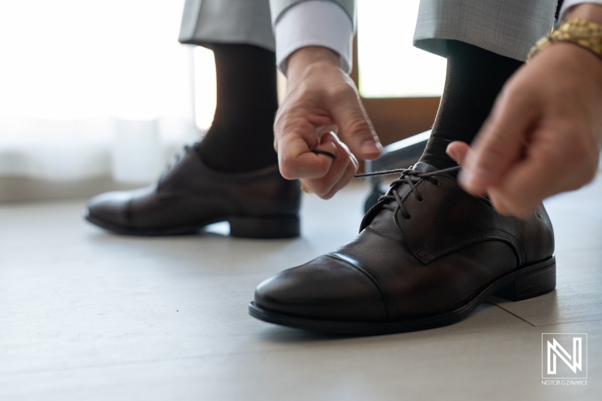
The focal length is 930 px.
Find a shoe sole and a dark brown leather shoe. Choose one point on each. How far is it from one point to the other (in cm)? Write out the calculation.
Shoe sole: pixel (500, 288), depth ~ 82.5 cm
Dark brown leather shoe: pixel (414, 264), depth ~ 77.9 cm
Gap across the image ~ 8.5 cm
Depth gap = 82.5 - 77.9 = 4.6 cm
Straight-line distance = sqrt(gap across the image**2 + depth gap**2) = sqrt(8.5**2 + 4.6**2) = 9.7 cm
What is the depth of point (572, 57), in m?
0.627
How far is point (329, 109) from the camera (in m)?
0.842
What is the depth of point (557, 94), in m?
0.610
